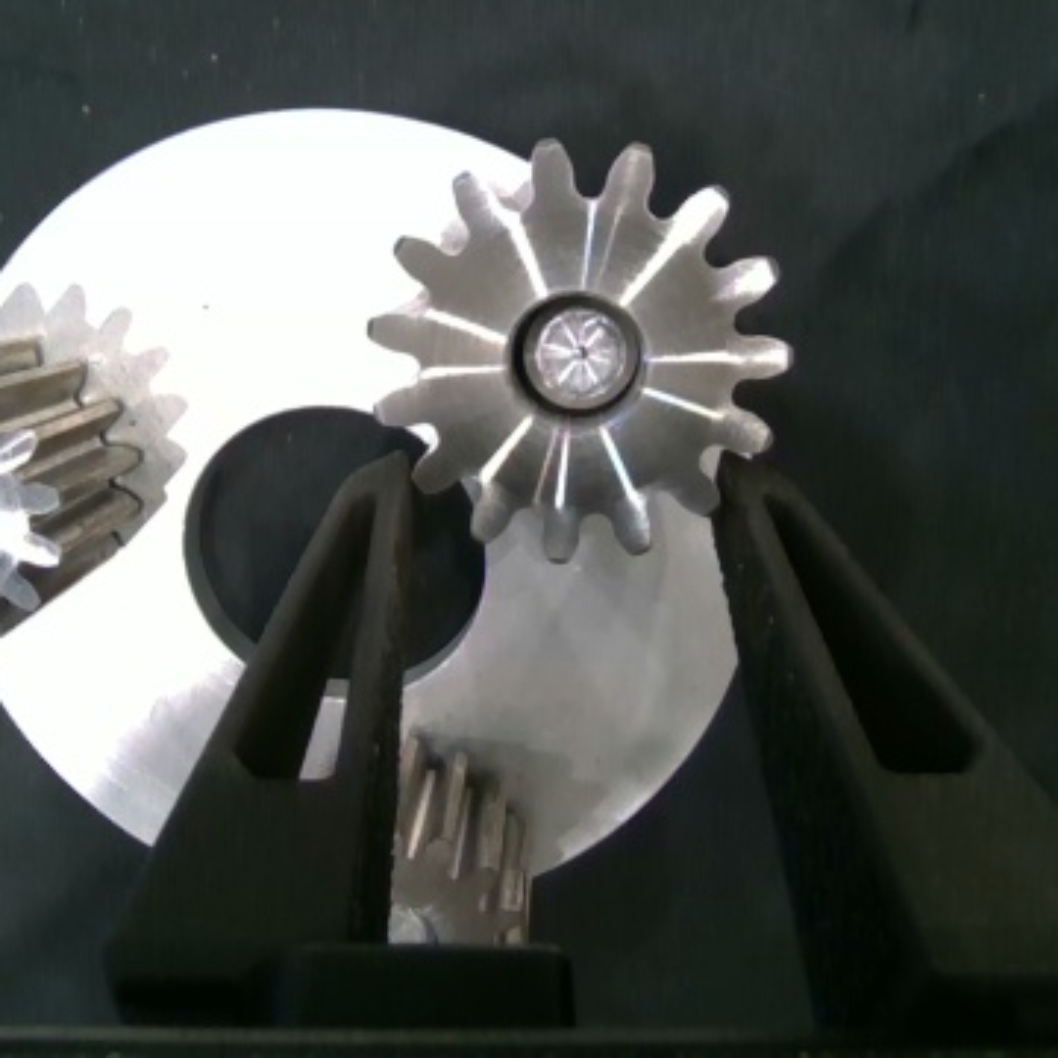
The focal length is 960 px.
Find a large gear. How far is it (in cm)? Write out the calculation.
Pixel: (586, 357)
Endpoints: (459, 481), (722, 192)
Size in the image = √((722 − 459)² + (481 − 192)²) = 391 px
Real size ≈ 4.2 cm
Depth = focal length × real size / size in the image = 960 × 4.2 / 391 = 10.3 cm
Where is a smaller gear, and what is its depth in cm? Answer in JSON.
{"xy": [462, 877], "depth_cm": 14.8}
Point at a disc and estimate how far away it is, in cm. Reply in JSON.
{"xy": [227, 236], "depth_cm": 14.6}
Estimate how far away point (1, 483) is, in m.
0.133
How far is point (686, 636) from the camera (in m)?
0.156
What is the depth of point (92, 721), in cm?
17.4
